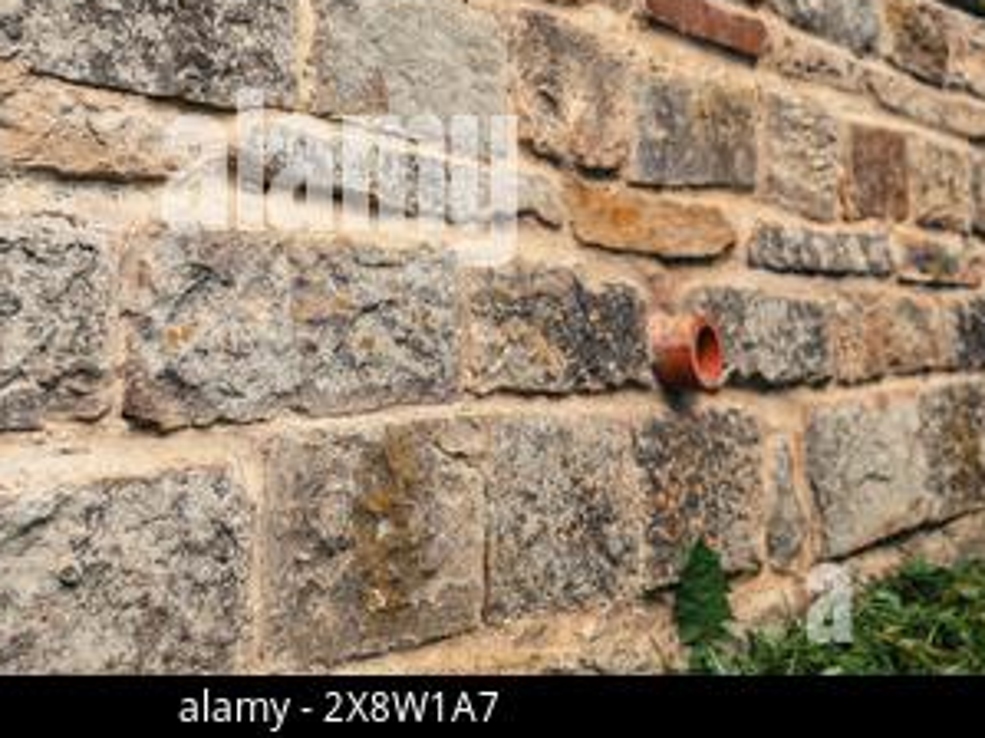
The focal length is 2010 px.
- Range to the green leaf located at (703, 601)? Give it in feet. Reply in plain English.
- About 8.2 feet.
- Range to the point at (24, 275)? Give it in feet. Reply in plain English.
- About 6.3 feet.
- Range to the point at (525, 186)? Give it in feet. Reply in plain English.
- About 7.8 feet.
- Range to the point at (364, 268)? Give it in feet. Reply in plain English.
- About 7.2 feet.
